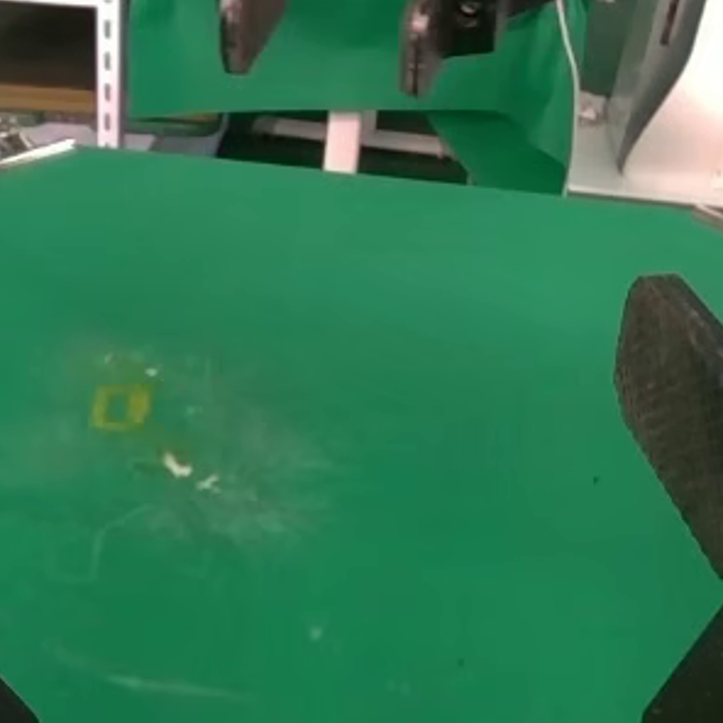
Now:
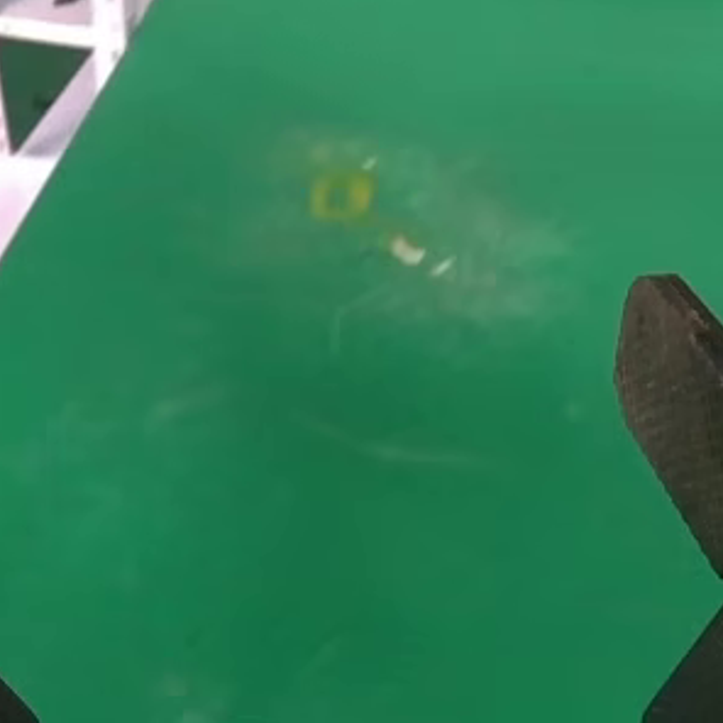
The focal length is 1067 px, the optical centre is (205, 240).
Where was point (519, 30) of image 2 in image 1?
[318, 233]
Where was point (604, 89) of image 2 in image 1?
[383, 293]
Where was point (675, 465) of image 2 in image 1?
on the gripper
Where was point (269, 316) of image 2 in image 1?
[37, 534]
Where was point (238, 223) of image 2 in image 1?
[19, 433]
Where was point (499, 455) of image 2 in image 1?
[239, 682]
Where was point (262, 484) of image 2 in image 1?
hidden
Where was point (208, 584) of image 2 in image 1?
out of view
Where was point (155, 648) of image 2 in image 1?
out of view
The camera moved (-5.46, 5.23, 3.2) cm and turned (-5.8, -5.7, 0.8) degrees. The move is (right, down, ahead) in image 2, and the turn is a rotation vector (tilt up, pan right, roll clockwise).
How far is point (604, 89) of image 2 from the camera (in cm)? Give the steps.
Match in image 1: (383, 293)
Lens distortion: small
Corrected for the turn = (383, 293) rotated by (5.8, 5.7, -0.8) degrees = (494, 181)
Parallax in x = 494 − 604 = -110 px
Pixels from centre = 494 − 205 = 289 px
Depth = (focal length × move right − pixels from centre × move ahead) ÷ parallax = (1067 × (-5.46) − 289 × 3.2) ÷ (-110) = (-5825.82 − 924.8) ÷ (-110) = -6750.62 ÷ (-110) = 61.4 cm
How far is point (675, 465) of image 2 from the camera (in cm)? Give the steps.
Match in image 1: it moves with the camera, so can't triangulate
Depth ≈ 14.0 cm
